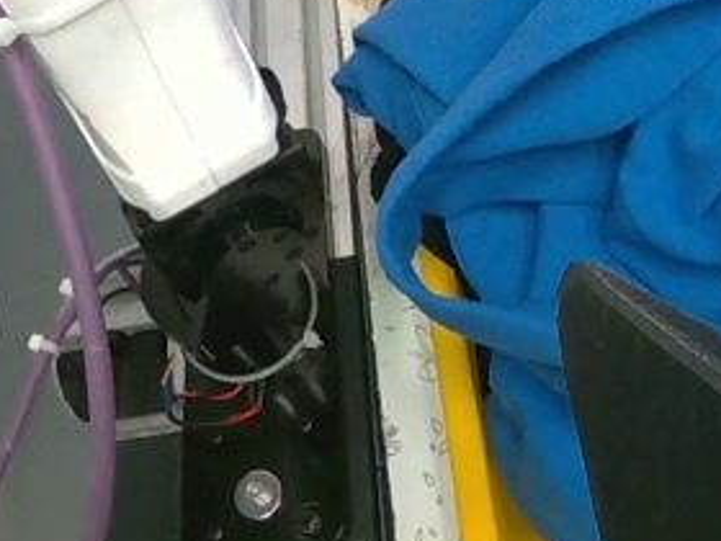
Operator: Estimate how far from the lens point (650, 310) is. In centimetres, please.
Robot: Approximately 12.3 cm.
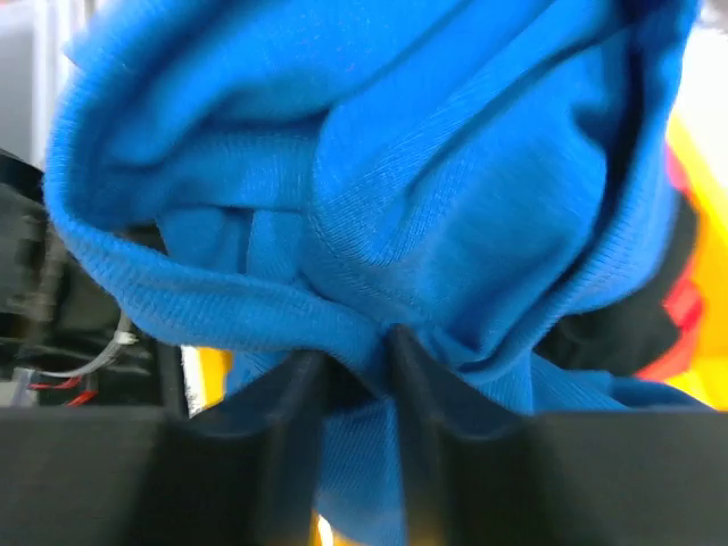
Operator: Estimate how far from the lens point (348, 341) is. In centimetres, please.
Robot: Approximately 12.3 cm.
